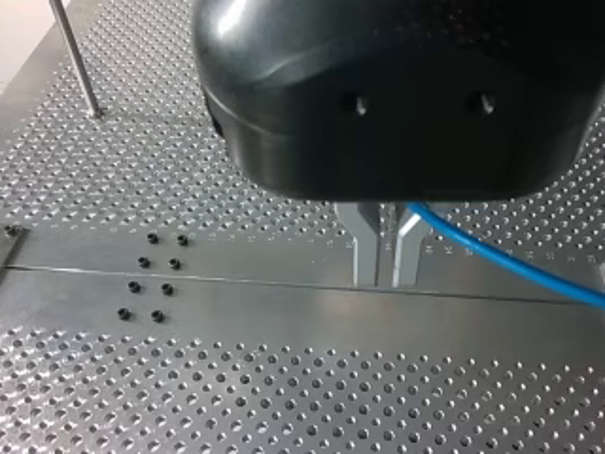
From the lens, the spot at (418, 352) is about 491 millimeters away.
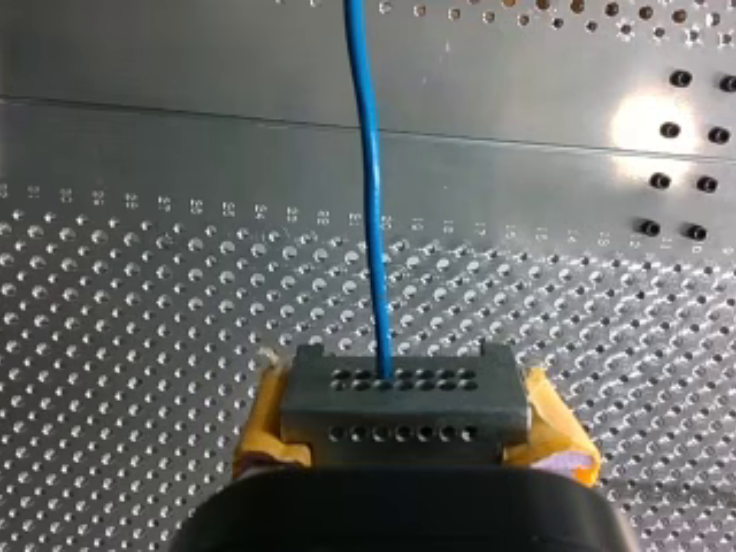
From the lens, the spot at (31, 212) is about 446 millimeters away.
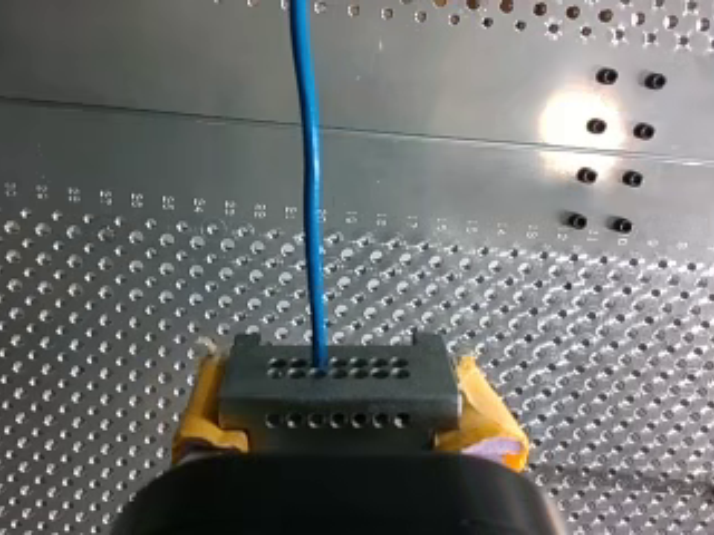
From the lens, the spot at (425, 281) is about 456 millimeters away.
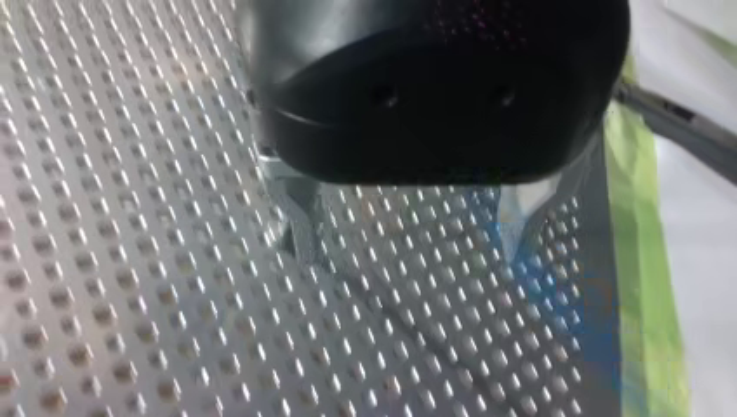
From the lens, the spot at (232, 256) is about 282 millimeters away.
